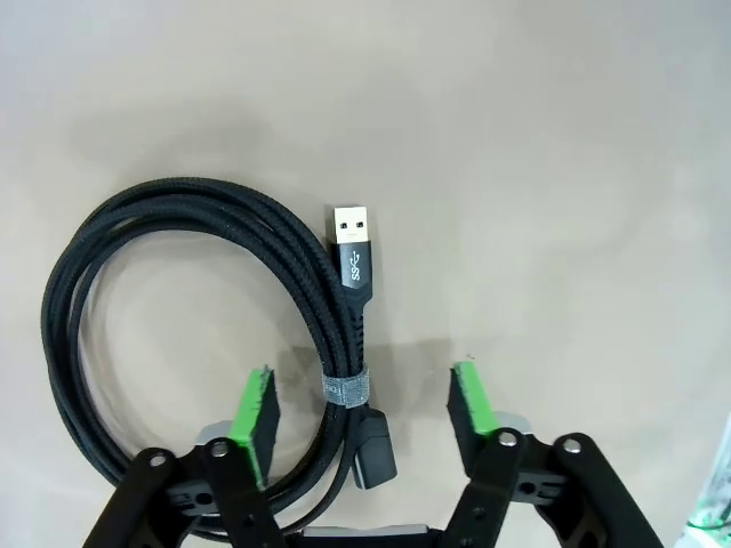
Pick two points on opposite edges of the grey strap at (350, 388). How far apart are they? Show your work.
Actual size ≈ 1.6 cm
Edge pixels: (325, 394), (369, 385)
Apparent size = √((369 − 325)² + (394 − 385)²) = 45 px
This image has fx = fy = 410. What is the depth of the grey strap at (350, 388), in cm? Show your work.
Distance from the camera = focal length × actual size ÷ apparent size = 410 × 1.6 ÷ 45 = 14.6 cm
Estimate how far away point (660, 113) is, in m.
0.14
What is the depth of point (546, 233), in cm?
15.3
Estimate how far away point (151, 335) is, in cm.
15.2
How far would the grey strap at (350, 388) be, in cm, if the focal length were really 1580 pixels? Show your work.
Distance from the camera = focal length × actual size ÷ apparent size = 1580 × 1.6 ÷ 45 = 56.2 cm
